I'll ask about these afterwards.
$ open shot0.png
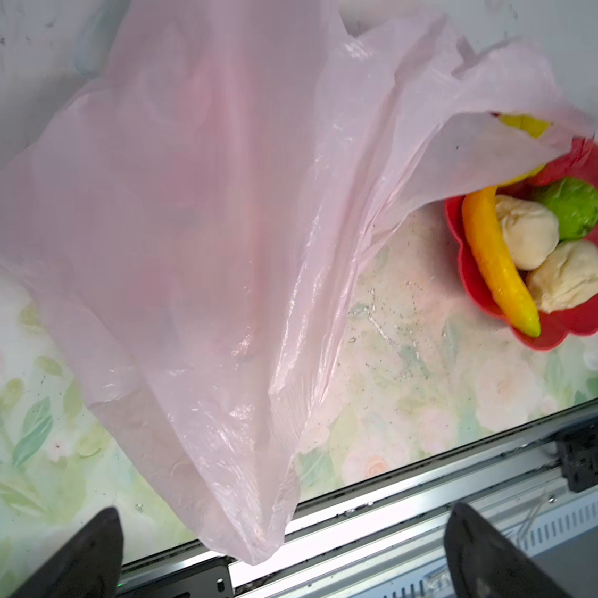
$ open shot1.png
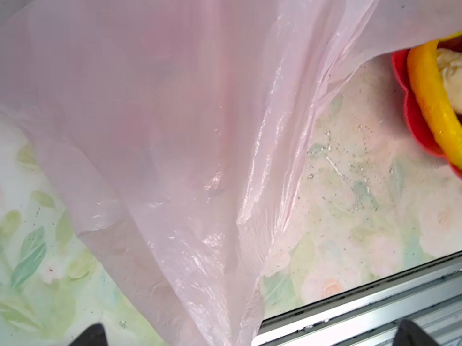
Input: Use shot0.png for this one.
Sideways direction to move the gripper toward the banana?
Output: right
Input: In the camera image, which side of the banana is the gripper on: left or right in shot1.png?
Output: left
